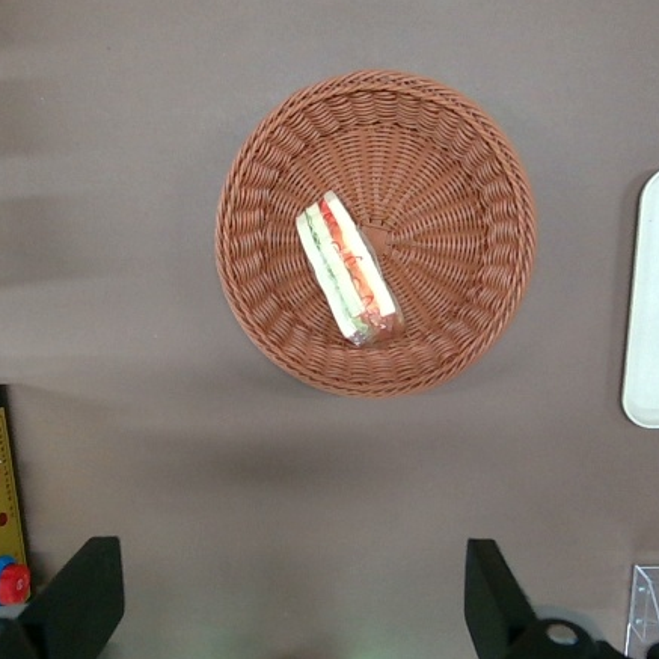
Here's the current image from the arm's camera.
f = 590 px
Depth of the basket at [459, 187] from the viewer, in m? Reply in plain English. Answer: The distance from the camera to the basket at [459, 187] is 0.561m.
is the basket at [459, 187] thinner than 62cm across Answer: Yes.
